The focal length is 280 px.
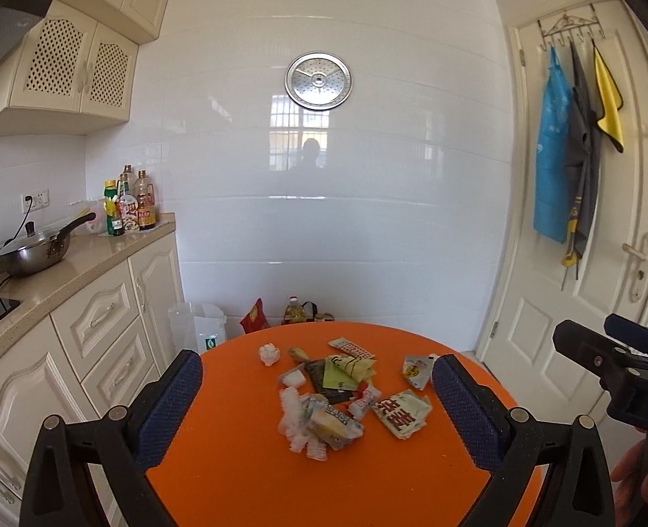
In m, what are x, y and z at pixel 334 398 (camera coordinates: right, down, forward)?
(0.018, 0.209, 0.403)

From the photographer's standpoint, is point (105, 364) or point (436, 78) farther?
point (436, 78)

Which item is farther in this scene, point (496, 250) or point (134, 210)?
point (496, 250)

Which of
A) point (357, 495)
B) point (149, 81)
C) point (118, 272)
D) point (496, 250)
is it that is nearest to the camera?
point (357, 495)

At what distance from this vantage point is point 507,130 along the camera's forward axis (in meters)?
1.254

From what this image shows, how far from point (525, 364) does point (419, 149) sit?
4.101 feet

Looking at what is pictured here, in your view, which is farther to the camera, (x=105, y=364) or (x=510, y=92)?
(x=510, y=92)

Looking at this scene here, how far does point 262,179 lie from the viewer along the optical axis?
131.3 cm

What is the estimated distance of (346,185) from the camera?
134.9 centimetres

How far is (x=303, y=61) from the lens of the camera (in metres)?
1.116

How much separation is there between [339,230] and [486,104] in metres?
1.135

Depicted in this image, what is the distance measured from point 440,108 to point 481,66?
438 millimetres

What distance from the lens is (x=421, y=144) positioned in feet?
4.239

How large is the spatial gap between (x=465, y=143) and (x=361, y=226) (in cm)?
74.8

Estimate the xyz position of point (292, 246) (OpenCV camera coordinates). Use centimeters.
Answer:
(-15.9, -8.6, 143.4)

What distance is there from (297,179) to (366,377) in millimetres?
1079

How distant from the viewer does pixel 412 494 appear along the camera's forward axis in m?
0.234

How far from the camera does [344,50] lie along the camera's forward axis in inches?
43.55

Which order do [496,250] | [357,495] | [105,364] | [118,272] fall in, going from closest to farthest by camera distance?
[357,495], [105,364], [118,272], [496,250]

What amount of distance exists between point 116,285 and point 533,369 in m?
1.808

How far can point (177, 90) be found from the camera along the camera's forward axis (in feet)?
3.636

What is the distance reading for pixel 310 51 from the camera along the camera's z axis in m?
1.100

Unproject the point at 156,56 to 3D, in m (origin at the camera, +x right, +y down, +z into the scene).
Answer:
(-0.889, -1.130, 1.013)
